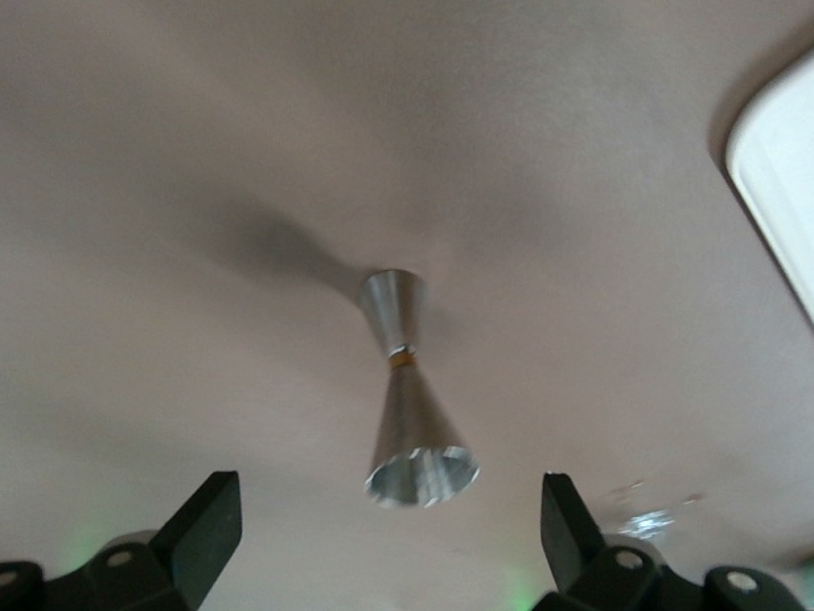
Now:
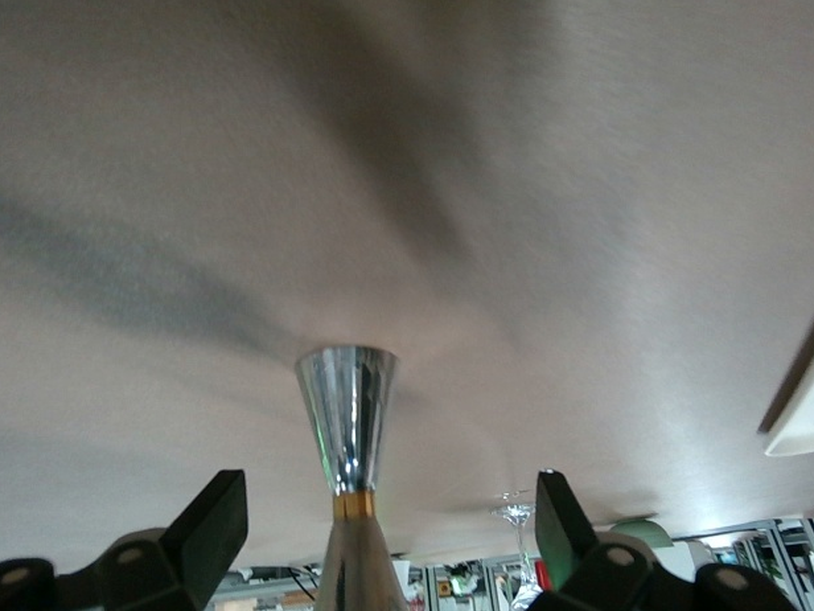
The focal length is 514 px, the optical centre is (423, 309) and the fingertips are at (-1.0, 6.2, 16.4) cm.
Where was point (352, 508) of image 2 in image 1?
[400, 360]
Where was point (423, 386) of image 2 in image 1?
[453, 307]
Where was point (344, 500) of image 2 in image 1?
[393, 358]
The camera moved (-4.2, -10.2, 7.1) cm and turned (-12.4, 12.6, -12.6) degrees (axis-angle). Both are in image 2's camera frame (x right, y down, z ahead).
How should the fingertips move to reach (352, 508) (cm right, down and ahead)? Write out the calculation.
In image 1: (400, 360)
Lens distortion: small
Corrected for the turn = (400, 360) rotated by (12.4, -12.6, 12.6) degrees = (285, 229)
Disparity in y = 229 - 508 = -279 px
Pixels from centre = 229 - 309 = -80 px
Depth = (focal length * move down - pixels from centre * move ahead) / disparity = (514 * (-10.2) - (-80) * 7.1) / (-279) = (-5242.8 - (-568)) / (-279) = -4674.8 / (-279) = 16.8 cm
Right of the camera = (x - centre x) * depth / focal length = (352 - 423) * 16.8 / 514 = -2.3 cm
Down from the camera = (y - centre y) * depth / focal length = (508 - 309) * 16.8 / 514 = 6.5 cm
From the fingertips = (right, down, depth) - fingertips = (-2.3, 6.5, 16.8) - (-1.0, 6.2, 16.4) = (-1.3, 0.3, 0.4) cm
Would closing now pinch that exact spot? yes
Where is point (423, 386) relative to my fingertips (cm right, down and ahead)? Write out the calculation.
In image 1: (453, 307)
Lens distortion: small
Corrected for the turn = (453, 307) rotated by (12.4, -12.6, 12.6) degrees = (351, 188)
Disparity in y = 188 - 386 = -198 px
Pixels from centre = 188 - 309 = -121 px
Depth = (focal length * move down - pixels from centre * move ahead) / disparity = (514 * (-10.2) - (-121) * 7.1) / (-198) = (-5242.8 - (-859.1)) / (-198) = -4383.7 / (-198) = 22.1 cm
Right of the camera = (x - centre x) * depth / focal length = (423 - 423) * 22.1 / 514 = 0.0 cm
Down from the camera = (y - centre y) * depth / focal length = (386 - 309) * 22.1 / 514 = 3.3 cm
From the fingertips = (right, down, depth) - fingertips = (0.0, 3.3, 22.1) - (-1.0, 6.2, 16.4) = (1.0, -2.9, 5.7) cm
Would closing now pinch that exact spot? no
